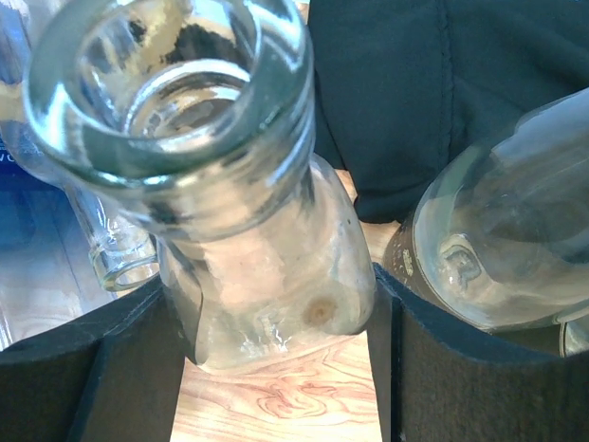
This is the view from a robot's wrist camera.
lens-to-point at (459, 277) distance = 174 mm
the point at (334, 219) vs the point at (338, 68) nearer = the point at (334, 219)
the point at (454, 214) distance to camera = 166 mm
